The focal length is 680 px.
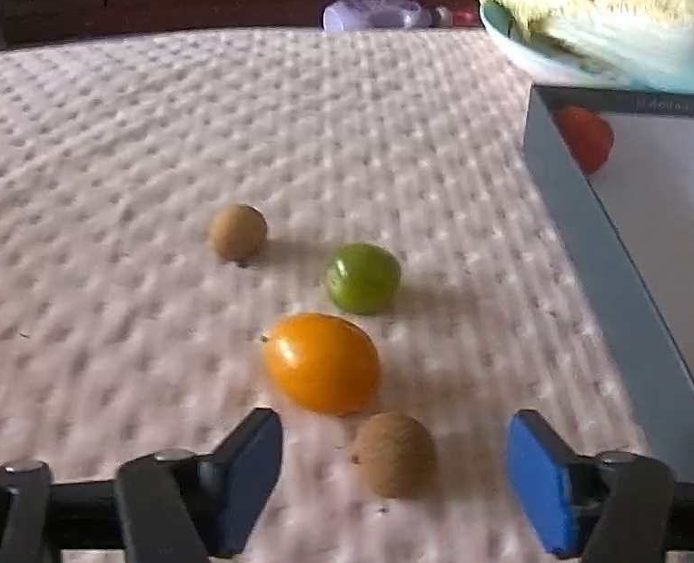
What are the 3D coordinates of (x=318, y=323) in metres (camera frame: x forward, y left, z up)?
(0.222, 0.009, -0.014)

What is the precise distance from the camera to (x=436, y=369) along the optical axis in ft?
0.798

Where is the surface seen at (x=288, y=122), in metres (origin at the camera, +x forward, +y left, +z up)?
(0.380, 0.034, 0.091)

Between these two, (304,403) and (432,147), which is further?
(432,147)

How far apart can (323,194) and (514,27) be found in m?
0.237

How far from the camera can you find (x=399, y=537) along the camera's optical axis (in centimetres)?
19.2

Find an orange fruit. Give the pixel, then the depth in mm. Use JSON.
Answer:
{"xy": [322, 363], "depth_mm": 214}

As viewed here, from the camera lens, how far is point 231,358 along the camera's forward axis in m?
0.245

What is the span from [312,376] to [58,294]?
12.5 centimetres

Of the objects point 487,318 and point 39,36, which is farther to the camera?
point 39,36

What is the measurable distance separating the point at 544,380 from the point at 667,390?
0.167 ft

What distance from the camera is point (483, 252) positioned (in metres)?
0.293

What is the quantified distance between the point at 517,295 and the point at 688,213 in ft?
0.390

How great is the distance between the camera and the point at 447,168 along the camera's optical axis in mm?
346

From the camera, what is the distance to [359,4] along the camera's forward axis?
1598 millimetres

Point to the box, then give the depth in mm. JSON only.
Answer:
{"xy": [617, 261], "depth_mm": 236}

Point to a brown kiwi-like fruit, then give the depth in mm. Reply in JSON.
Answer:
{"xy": [394, 456], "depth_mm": 195}

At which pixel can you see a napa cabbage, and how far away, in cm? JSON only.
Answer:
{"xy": [608, 11], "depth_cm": 40.3}

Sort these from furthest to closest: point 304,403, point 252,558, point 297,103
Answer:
point 297,103, point 304,403, point 252,558

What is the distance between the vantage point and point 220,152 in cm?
35.2

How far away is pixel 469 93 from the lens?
1.356 ft
